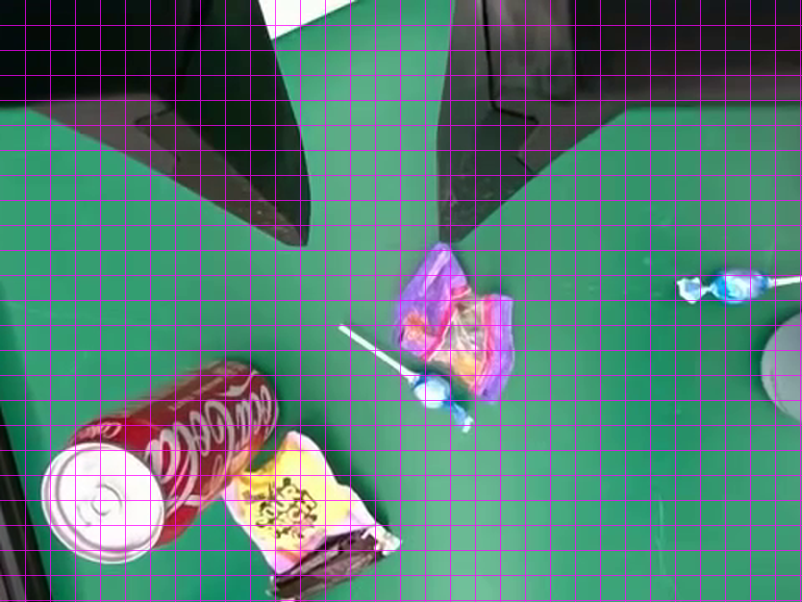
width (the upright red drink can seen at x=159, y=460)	2.3 inches
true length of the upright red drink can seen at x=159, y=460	4.8 inches
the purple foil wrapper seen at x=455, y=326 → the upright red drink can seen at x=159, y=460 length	6.4 inches
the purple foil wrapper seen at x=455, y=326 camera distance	12.2 inches
